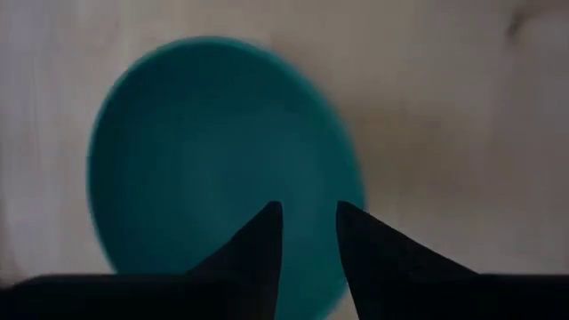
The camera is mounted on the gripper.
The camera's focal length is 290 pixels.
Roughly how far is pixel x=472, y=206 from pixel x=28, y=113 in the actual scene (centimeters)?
Approx. 38.3 centimetres
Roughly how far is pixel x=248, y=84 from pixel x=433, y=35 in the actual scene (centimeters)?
Approx. 10.9 centimetres
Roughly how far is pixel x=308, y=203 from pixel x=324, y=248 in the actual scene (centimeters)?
Approx. 3.0 centimetres
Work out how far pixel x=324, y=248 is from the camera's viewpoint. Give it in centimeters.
Approx. 18.0 centimetres
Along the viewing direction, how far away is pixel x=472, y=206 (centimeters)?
Approx. 16.4 centimetres
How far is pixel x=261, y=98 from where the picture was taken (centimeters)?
Approx. 18.2 centimetres
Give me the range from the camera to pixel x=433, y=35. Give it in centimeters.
Approx. 15.9 centimetres
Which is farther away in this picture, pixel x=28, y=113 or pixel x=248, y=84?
Pixel x=28, y=113
